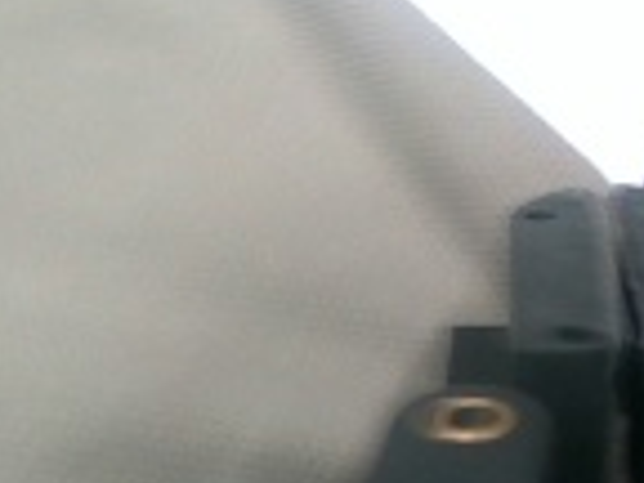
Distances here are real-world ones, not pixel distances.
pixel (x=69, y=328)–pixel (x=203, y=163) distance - 2.7 centimetres
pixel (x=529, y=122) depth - 13.1 centimetres
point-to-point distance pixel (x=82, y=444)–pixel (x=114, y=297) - 1.8 centimetres
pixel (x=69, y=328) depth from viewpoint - 12.1 centimetres
